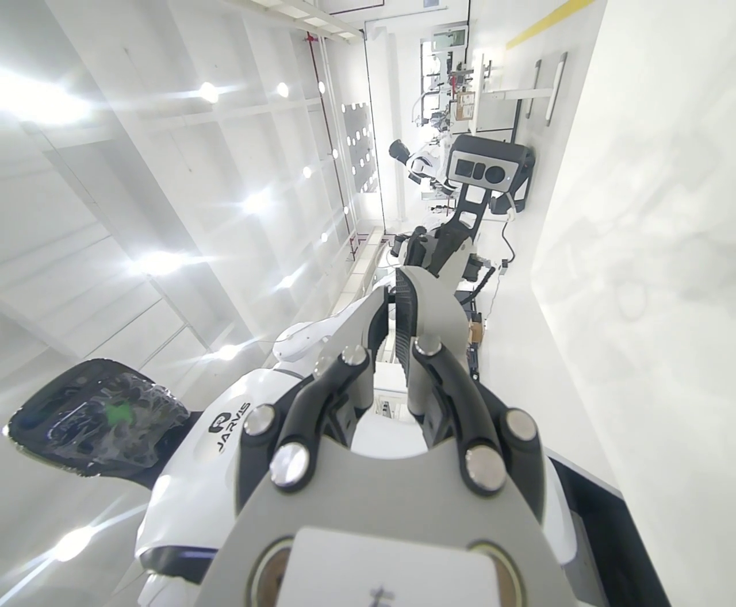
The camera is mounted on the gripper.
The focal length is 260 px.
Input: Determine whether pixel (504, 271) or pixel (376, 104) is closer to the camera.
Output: pixel (504, 271)
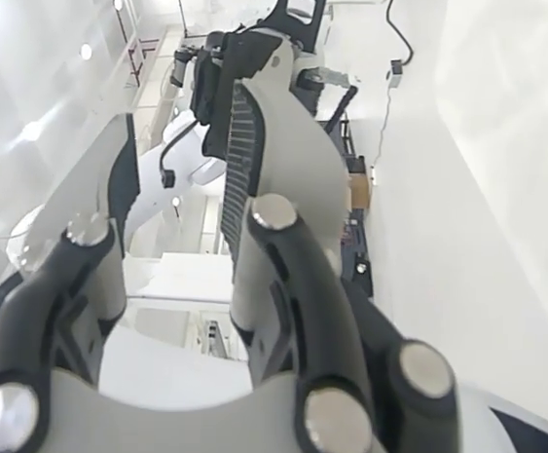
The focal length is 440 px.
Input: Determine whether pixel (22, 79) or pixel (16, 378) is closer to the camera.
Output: pixel (16, 378)
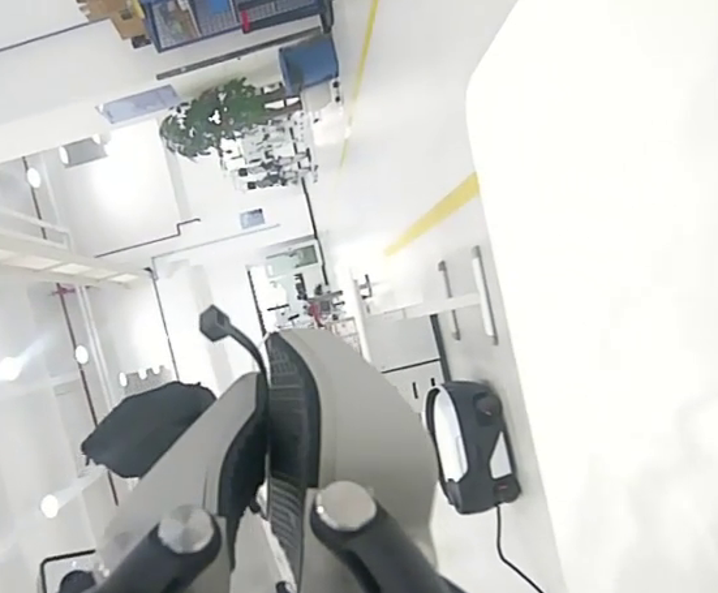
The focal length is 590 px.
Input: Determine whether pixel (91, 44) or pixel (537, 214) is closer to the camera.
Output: pixel (537, 214)
